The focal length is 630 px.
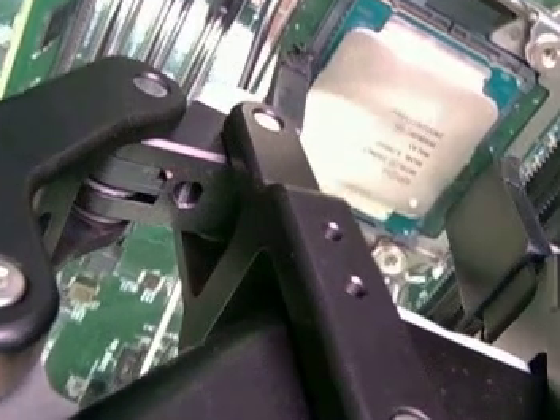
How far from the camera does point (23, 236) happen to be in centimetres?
6.9

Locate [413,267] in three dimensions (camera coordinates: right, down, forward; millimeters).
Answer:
(39, 16, 179)

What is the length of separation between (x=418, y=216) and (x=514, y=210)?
39mm

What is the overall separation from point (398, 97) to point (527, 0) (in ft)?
0.120

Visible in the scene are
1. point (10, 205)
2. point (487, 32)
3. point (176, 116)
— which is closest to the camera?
point (10, 205)

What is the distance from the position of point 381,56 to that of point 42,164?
8.5cm

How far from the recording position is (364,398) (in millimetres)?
63

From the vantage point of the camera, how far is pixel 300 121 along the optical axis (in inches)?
4.79

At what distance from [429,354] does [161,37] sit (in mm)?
98

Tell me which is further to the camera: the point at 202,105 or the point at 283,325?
the point at 202,105

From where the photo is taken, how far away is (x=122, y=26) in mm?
144

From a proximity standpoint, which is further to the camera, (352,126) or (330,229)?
(352,126)

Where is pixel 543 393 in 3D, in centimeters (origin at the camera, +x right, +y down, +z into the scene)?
(3.7, 2.6, 8.7)

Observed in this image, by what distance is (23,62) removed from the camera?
125mm

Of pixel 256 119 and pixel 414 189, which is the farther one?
pixel 414 189

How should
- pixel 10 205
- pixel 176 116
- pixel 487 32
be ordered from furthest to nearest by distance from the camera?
1. pixel 487 32
2. pixel 176 116
3. pixel 10 205

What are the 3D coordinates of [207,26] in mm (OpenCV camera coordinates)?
(-17, -42, 144)

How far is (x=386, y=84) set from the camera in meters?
0.143

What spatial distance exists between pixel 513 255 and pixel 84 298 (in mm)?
130

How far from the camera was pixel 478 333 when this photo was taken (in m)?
0.124

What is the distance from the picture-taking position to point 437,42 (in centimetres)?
14.0

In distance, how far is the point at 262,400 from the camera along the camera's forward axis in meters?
0.066
